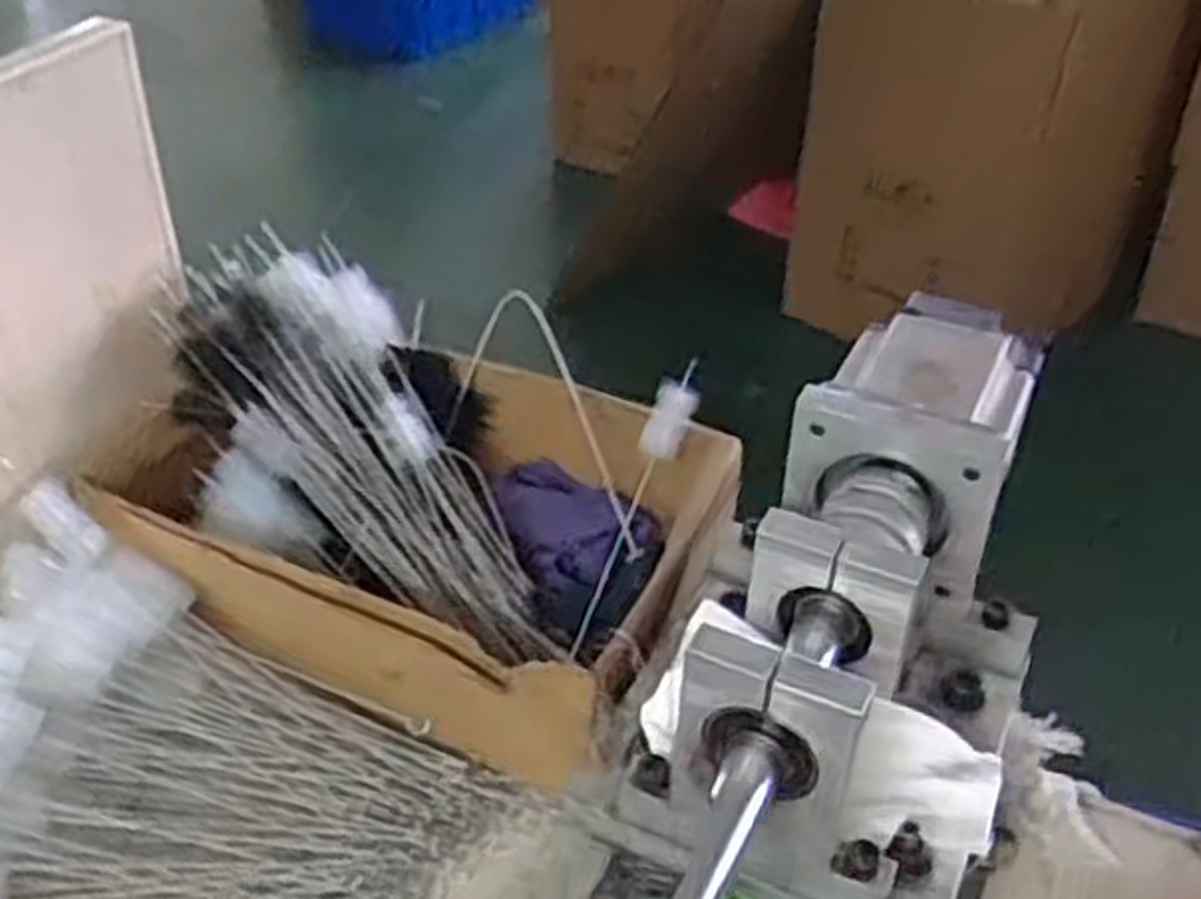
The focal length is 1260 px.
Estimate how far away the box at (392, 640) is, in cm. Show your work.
Opposite edges: (78, 488), (615, 732)
Real size ≈ 29.3 cm
Size in the image = √((615 - 78)² + (732 - 488)²) = 590 px
Distance = focal length · real size / size in the image = 1260 · 29.3 / 590 = 62.6 cm
